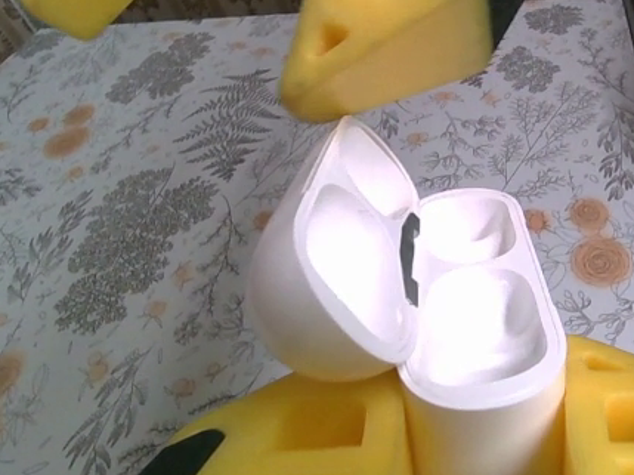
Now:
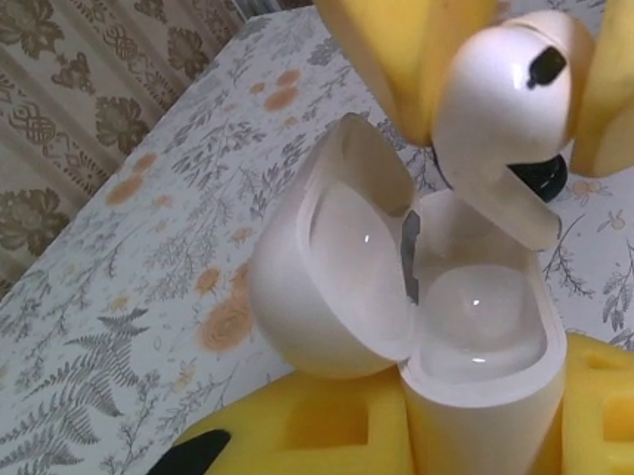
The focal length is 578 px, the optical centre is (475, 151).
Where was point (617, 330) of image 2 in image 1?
hidden
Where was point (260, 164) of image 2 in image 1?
[29, 228]
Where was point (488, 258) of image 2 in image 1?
moved
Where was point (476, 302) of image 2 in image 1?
moved
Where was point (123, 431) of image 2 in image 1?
out of view
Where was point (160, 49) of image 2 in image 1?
out of view
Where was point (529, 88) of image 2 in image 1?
moved
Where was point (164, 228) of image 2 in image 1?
out of view
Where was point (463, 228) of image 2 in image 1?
moved
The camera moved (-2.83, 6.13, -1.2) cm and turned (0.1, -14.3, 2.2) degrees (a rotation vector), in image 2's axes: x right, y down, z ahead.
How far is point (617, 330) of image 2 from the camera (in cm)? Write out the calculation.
Match in image 1: hidden, so can't triangulate
Depth by eye ≈ 31.6 cm
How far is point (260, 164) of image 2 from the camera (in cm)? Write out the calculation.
Match in image 1: (29, 228)
Lens distortion: small
Corrected for the turn = (29, 228) rotated by (-0.1, 14.3, -2.2) degrees = (228, 231)
Shift in y = 231 - 164 = 67 px
Pixels from centre = 231 - 151 = 80 px
Depth = (focal length × move down - pixels from centre × move ahead) / shift = (578 × 6.13 - 80 × (-1.2)) / 67 = (3543.14 - (-96)) / 67 = 3639.14 / 67 = 54.3 cm
